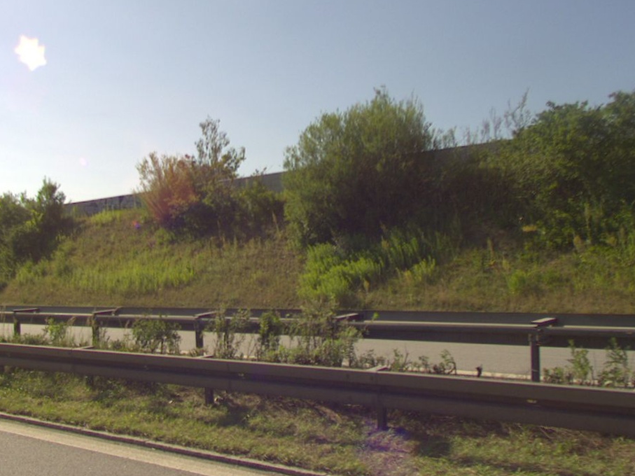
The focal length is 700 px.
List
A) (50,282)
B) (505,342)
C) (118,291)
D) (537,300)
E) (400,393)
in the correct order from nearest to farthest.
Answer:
(400,393)
(505,342)
(537,300)
(118,291)
(50,282)

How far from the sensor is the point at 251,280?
29069 mm

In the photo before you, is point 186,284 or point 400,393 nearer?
point 400,393

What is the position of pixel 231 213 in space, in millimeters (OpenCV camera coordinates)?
(-4335, -1226, 34883)

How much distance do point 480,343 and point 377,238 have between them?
70.0 feet

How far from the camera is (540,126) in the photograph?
1003 inches

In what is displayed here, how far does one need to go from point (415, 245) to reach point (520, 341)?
62.5 feet

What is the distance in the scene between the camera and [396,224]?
28.6 metres

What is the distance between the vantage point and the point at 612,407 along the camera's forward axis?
5.08 m

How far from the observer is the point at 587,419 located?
5.10 m

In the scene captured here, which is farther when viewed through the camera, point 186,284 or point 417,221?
point 186,284

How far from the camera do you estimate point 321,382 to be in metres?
6.22

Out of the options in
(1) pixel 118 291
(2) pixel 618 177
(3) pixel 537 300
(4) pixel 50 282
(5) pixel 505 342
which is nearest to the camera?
(5) pixel 505 342

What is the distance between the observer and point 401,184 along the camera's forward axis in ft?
95.2

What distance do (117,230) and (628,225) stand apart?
2660 centimetres

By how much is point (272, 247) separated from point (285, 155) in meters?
4.01

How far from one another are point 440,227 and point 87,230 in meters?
23.5

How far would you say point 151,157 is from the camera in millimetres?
38220

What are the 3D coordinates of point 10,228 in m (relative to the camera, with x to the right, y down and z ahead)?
(-19.82, -0.72, 42.91)

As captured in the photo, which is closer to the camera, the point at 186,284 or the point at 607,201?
the point at 607,201

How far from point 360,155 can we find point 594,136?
8509 mm

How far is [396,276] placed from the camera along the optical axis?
25814 millimetres

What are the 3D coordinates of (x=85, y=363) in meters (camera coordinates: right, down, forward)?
(-2.74, 1.45, 7.89)
